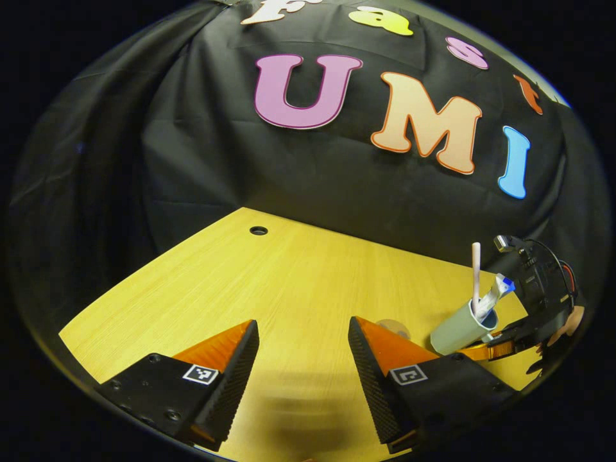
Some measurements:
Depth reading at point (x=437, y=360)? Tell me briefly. Approximately 2.7 inches.
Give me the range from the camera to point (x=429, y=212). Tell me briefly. About 23.1 inches from the camera.
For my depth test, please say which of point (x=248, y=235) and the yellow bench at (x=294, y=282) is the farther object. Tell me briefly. Point (x=248, y=235), by depth.
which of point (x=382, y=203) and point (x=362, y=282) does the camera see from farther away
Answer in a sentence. The farther one is point (x=382, y=203).
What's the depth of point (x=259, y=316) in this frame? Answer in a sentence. It's roughly 12.5 inches from the lens.
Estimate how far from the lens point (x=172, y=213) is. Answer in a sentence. Its depth is about 24.0 inches.
